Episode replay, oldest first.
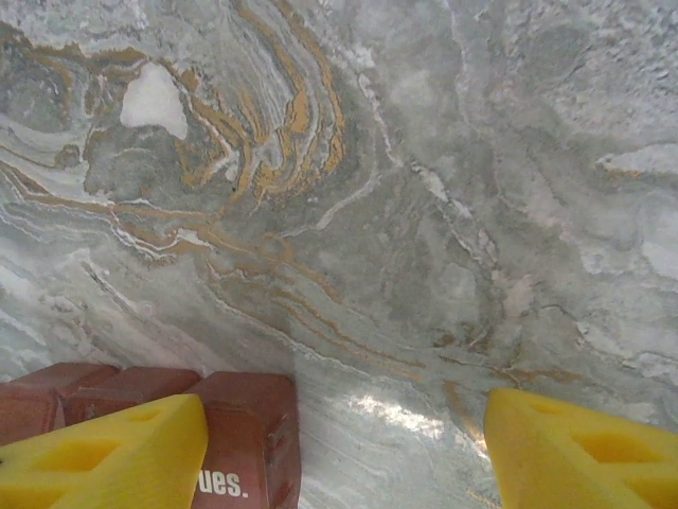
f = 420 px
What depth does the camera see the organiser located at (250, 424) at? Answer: 3.7 inches
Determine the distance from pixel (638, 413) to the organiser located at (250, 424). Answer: 3.4 inches
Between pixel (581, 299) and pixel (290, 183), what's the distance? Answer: 2.9 inches
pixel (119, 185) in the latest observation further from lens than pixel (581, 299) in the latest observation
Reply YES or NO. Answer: YES
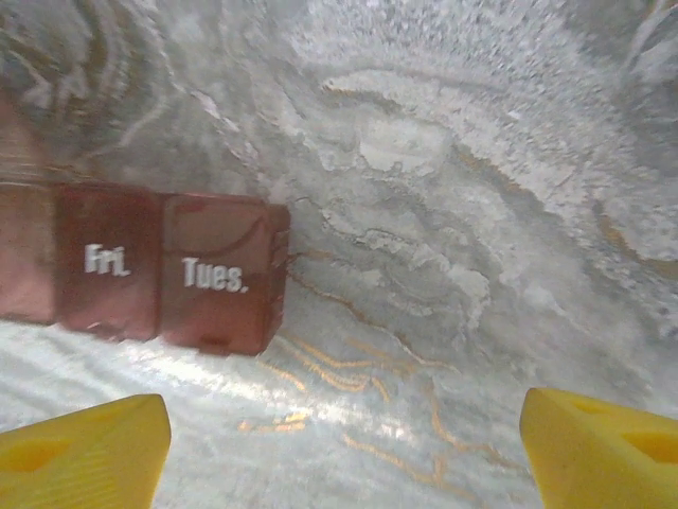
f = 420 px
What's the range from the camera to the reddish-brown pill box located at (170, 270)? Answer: 4.0 inches
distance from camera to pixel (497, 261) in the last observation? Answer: 4.6 inches
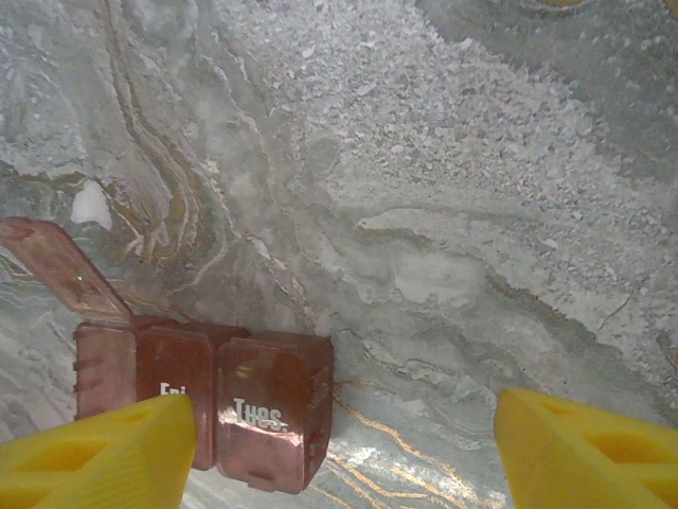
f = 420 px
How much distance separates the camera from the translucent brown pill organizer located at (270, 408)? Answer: 4.3 inches
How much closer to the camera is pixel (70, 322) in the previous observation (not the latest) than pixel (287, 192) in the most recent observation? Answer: 0.9 inches
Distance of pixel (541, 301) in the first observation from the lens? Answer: 3.7 inches
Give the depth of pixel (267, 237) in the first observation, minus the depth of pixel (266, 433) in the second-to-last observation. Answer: -0.9 inches
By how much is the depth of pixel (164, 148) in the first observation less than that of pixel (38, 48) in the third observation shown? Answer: 2.2 inches
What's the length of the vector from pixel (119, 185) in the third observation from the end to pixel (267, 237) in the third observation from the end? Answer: 1.9 inches
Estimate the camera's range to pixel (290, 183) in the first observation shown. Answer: 4.1 inches
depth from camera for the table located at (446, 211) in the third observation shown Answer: 4.5 inches
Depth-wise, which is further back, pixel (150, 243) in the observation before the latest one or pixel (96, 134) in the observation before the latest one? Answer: pixel (96, 134) in the observation before the latest one
